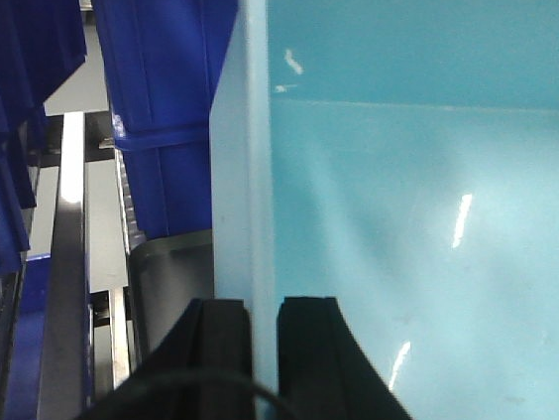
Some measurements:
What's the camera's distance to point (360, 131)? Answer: Roughly 235 mm.
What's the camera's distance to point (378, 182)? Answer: Roughly 227 mm.
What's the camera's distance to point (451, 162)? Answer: Roughly 232 mm.
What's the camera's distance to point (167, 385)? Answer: Roughly 81 mm.
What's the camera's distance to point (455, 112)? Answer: Roughly 241 mm.
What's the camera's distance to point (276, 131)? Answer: Roughly 241 mm.
